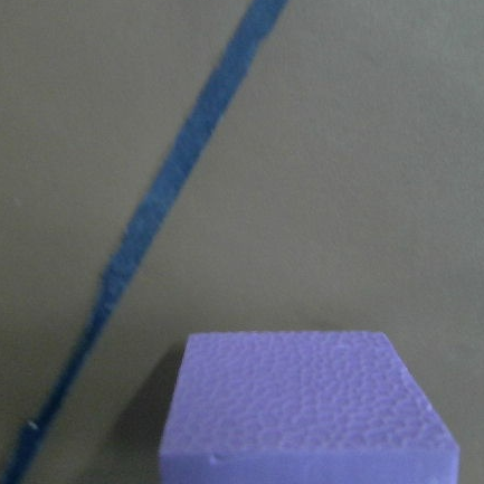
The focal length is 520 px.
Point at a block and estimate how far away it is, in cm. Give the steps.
Position in the image: (280, 406)
Edge pixels: (170, 407), (433, 407)
Apparent span = 433 - 170 = 263 px
Physical span: about 5.8 cm
Distance from the camera = focal length * physical span / apparent span = 520 * 5.8 / 263 = 11.5 cm
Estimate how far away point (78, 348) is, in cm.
17.8
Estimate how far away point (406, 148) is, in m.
0.169
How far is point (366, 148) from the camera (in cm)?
16.9
